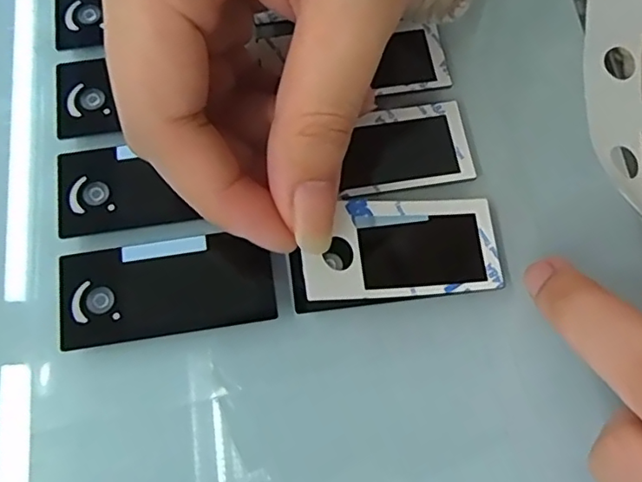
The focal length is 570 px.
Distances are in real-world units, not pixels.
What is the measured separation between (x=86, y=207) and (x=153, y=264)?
2.8 cm

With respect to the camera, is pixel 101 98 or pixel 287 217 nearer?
pixel 287 217

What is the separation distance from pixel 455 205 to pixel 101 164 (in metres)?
0.108

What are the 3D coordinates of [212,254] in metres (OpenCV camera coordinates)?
(-0.032, 0.004, 0.166)

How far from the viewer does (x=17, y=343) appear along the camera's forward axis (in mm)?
1274

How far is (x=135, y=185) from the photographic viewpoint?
0.172 meters

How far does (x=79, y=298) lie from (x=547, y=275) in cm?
12.8

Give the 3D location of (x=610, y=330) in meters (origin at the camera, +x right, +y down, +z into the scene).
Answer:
(0.064, 0.020, 0.126)

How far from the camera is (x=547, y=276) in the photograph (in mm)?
152

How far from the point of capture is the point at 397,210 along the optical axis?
0.530 ft

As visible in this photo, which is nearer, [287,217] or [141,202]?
[287,217]

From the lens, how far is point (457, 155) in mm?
176

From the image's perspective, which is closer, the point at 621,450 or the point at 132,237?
the point at 621,450

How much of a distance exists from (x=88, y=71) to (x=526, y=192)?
147 millimetres

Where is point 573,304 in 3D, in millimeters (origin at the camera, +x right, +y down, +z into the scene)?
(60, 15, 137)

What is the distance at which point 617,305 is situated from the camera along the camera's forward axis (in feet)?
0.427

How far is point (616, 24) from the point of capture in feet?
0.520

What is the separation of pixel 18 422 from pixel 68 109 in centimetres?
81.8

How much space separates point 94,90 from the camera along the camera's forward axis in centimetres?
18.2

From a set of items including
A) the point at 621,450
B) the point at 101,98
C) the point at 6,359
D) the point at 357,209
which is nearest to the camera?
the point at 621,450

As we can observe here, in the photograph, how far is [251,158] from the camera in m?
0.152

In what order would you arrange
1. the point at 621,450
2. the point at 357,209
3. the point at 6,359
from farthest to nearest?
the point at 6,359
the point at 357,209
the point at 621,450
